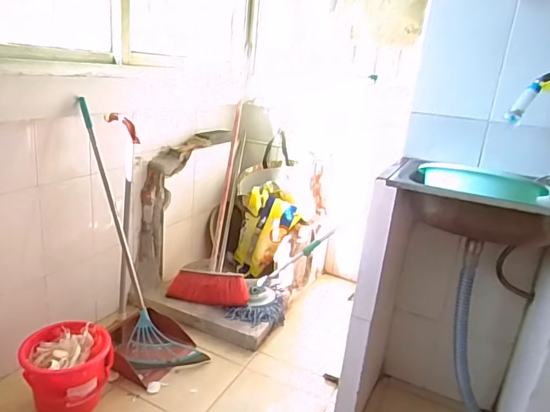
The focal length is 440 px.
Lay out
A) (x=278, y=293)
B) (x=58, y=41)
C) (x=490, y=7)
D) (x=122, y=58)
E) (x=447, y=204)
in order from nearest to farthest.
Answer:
1. (x=447, y=204)
2. (x=490, y=7)
3. (x=58, y=41)
4. (x=122, y=58)
5. (x=278, y=293)

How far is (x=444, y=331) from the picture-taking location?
1316mm

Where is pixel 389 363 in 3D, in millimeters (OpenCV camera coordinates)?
(382, 530, 1490)

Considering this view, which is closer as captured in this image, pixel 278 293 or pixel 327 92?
pixel 278 293

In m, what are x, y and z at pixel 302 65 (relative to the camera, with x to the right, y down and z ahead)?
(0.137, -0.711, 2.225)

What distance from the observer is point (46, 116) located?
1.24 meters

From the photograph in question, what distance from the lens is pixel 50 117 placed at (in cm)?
124.9

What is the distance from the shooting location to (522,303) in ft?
4.00

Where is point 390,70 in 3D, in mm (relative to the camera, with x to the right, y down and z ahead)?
(510, -604, 1984)

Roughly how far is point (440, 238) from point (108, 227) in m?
1.12

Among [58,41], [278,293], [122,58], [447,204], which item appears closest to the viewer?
[447,204]

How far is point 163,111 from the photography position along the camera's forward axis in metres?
2.10

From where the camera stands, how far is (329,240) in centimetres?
222.4

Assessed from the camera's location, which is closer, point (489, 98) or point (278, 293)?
point (489, 98)

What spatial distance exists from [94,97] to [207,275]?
2.649ft

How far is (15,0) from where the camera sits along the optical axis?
1.22m

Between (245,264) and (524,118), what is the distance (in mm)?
1271

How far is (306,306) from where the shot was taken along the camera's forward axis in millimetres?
1951

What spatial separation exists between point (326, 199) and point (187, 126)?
0.77 metres

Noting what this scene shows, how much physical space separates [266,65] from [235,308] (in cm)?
130.2

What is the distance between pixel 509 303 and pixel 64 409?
4.047 ft

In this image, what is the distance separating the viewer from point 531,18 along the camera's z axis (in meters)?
1.23

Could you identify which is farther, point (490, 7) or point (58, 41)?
point (58, 41)
